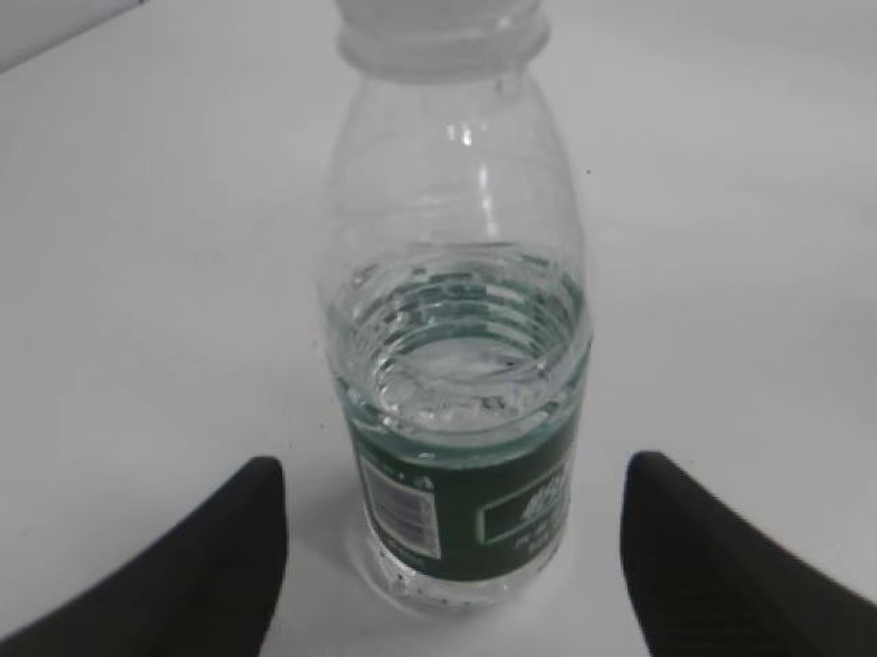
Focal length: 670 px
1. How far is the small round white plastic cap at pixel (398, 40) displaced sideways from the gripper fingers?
It's 3.3cm left.
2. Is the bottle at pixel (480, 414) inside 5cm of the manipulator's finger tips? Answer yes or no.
Yes
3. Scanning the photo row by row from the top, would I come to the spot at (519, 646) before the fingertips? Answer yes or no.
No.
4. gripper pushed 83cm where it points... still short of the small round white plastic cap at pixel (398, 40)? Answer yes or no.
No
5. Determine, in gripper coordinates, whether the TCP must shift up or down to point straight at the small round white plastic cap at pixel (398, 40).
The gripper should go up.
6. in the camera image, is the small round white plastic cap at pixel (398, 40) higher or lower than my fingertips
The small round white plastic cap at pixel (398, 40) is higher in the camera image.
